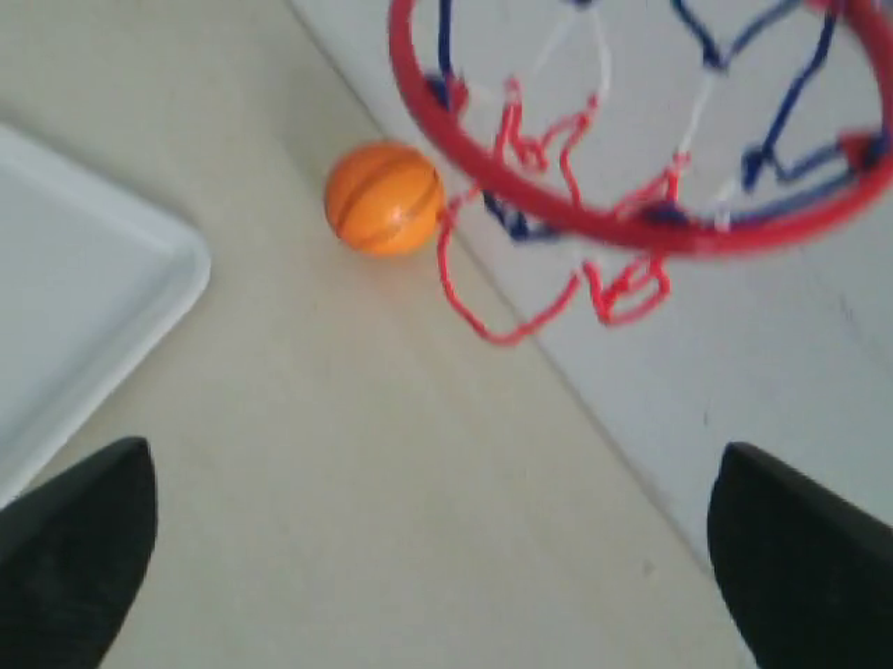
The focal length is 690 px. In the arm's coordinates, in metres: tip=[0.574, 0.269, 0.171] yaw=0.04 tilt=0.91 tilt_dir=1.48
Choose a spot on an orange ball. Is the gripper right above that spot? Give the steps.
Orange ball: at (385, 188)
Going straight down, the gripper lands at: (355, 619)
Offset right in the picture ≈ -0.002 m
Offset up in the picture ≈ 0.179 m
Picture right, in the arm's axes = (cos(yaw), sin(yaw)) = (cos(0.04), sin(0.04)) = (0.999, 0.040)
Picture up, in the arm's axes = (-sin(yaw), cos(yaw)) = (-0.040, 0.999)
Move = offset right · picture right + offset up · picture up = -0.002 · (0.999, 0.040) + 0.179 · (-0.040, 0.999) = (-0.009, 0.179) m
Target = tip + move = (0.574, 0.269) + (-0.009, 0.179) = (0.565, 0.448) m
Length of the move = √((-0.009)² + 0.179²) = 0.179 m
Lined up (within 0.02 m)? 0.179 ≥ 0.02, so no
